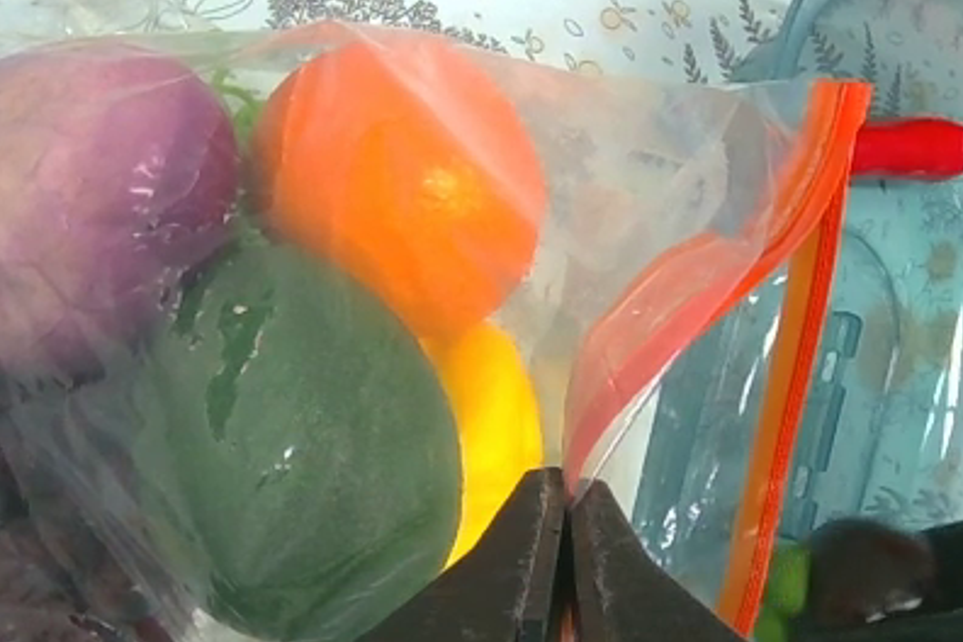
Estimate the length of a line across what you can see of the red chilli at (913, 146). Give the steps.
Real size ≈ 2.6 cm
Opposite edges: (912, 177), (915, 117)
Apparent size = sqrt((915 - 912)^2 + (177 - 117)^2) = 60 px
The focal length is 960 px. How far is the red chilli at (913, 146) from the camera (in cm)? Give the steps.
Distance from the camera = focal length * real size / apparent size = 960 * 2.6 / 60 = 41.6 cm
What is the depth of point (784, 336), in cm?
24.8
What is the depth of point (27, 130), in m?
0.20
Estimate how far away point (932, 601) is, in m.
0.32
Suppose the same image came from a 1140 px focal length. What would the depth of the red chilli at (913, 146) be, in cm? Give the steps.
Distance from the camera = focal length * real size / apparent size = 1140 * 2.6 / 60 = 49.4 cm
